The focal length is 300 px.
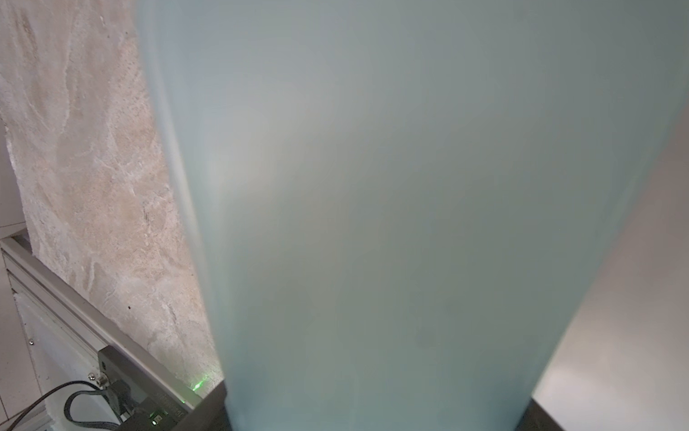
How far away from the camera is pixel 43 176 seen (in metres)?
0.313

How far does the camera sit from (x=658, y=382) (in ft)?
0.327

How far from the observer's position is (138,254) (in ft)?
0.867

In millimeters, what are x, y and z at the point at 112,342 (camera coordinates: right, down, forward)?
(-238, 122, 334)

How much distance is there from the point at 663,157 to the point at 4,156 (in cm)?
56.9

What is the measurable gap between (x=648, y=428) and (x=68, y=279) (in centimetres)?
48.8

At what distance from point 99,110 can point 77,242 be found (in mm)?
158

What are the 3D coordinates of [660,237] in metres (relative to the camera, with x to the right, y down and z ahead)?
(0.100, 0.006, 0.089)

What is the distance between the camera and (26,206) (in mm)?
358

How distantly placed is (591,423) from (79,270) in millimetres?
433

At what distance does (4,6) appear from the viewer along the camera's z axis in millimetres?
252

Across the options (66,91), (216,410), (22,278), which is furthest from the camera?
(22,278)

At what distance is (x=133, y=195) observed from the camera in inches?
9.48

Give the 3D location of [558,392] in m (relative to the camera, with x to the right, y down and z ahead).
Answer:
(0.088, 0.068, 0.119)

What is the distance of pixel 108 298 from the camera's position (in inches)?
12.61

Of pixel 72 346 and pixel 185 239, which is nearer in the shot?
pixel 185 239

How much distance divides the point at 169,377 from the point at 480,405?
12.21 inches

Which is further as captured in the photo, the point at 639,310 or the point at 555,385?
the point at 555,385

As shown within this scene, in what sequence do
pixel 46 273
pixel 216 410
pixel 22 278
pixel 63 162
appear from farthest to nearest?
pixel 22 278 > pixel 46 273 > pixel 63 162 > pixel 216 410

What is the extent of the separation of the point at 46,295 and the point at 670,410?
55.5cm

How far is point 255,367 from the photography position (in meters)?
0.098

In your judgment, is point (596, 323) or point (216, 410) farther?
point (596, 323)

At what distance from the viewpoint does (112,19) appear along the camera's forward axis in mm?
192
